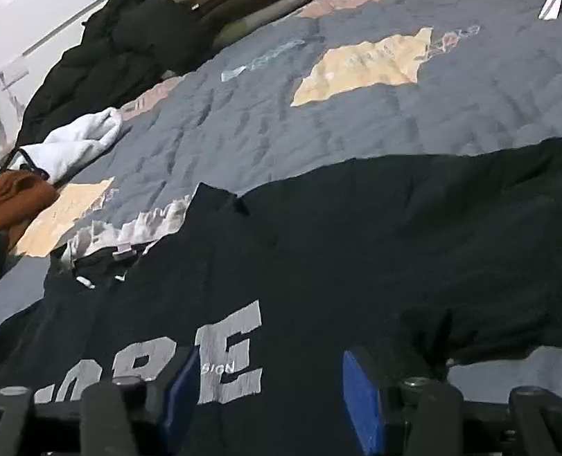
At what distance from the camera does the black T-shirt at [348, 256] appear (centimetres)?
30.6 centimetres

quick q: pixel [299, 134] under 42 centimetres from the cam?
No

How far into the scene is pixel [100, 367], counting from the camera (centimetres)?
34.9 centimetres

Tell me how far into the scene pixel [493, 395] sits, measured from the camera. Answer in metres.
0.210 metres

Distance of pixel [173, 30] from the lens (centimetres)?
117.9 centimetres

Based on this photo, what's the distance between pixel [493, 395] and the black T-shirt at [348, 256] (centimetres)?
12.6 centimetres

